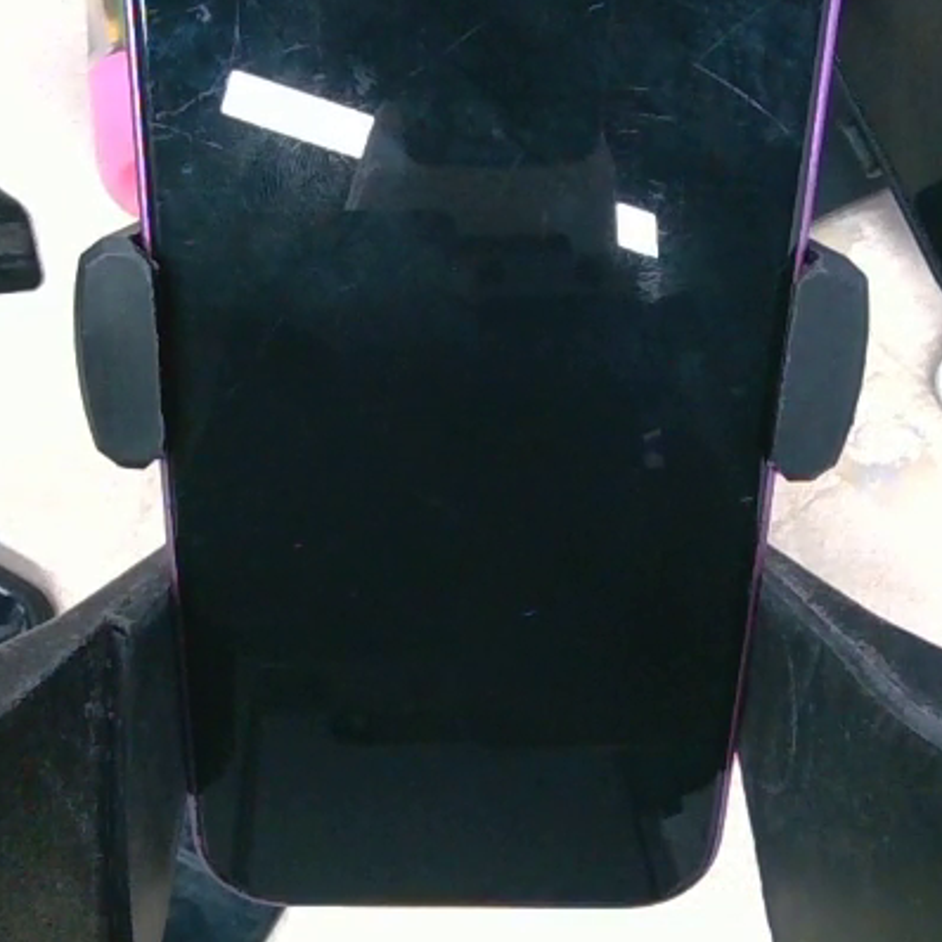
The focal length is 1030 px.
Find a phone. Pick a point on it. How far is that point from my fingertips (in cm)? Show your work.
Where the fingertips would meet: pixel (467, 557), depth ≈ 15.0 cm
Phone: pixel (484, 67), depth ≈ 10.2 cm
Ahead = object depth - fingertip depth = 10.2 - 15.0 = -4.8 cm
Right of the fingertips ≈ 0.2 cm
Down from the fingertips ≈ -5.3 cm
Straight-line distance = √(ahead² + right² + down²) = √((-4.8)² + 0.2² + (-5.3)²) = 7.2 cm
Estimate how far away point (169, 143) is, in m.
0.10
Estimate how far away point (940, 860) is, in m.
0.08
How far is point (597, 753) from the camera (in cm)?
13.1
